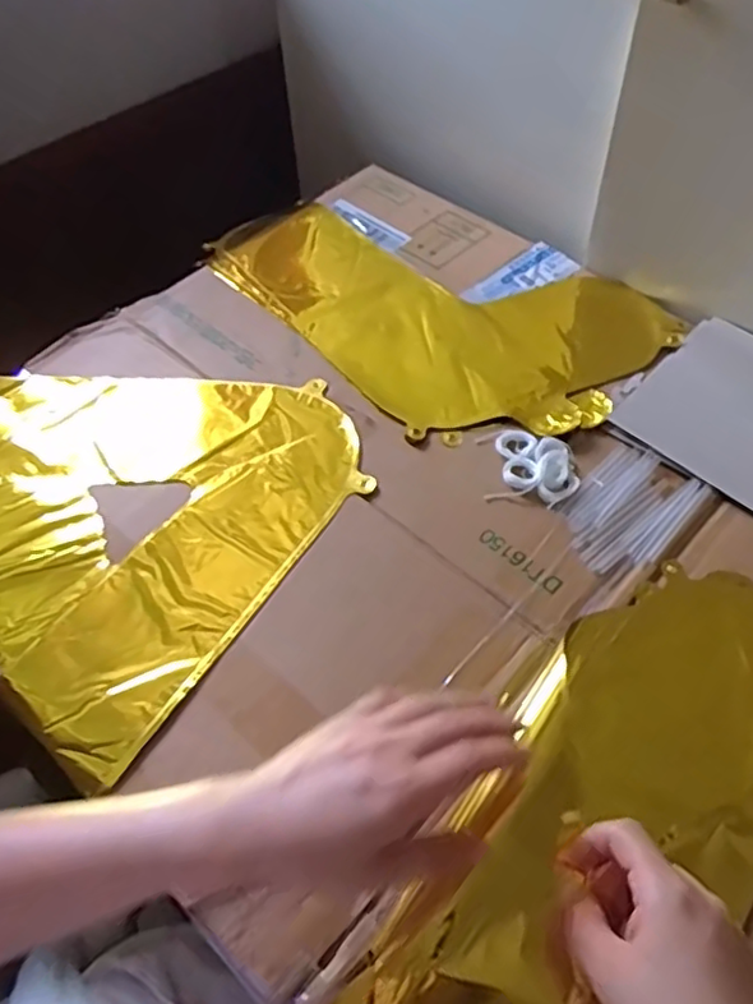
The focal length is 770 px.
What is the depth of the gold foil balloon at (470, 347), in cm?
67.3
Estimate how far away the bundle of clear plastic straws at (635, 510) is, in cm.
53.3
